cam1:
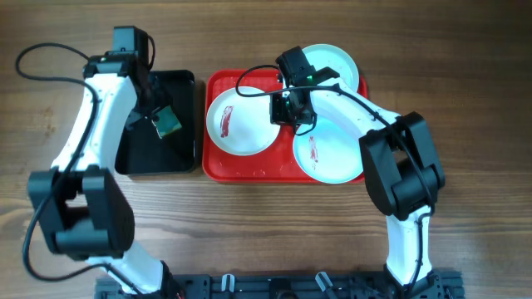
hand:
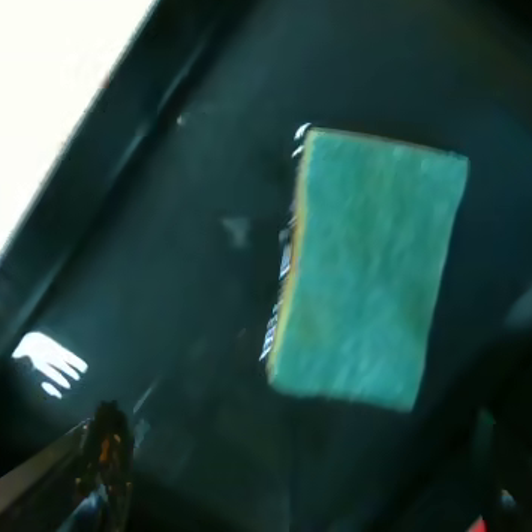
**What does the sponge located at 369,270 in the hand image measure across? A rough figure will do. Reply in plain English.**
A gripper closing on the sponge located at 369,270 in the hand image needs an opening of about 53 millimetres.

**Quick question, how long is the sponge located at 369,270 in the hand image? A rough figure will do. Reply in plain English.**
In real life, the sponge located at 369,270 in the hand image is about 90 millimetres long.

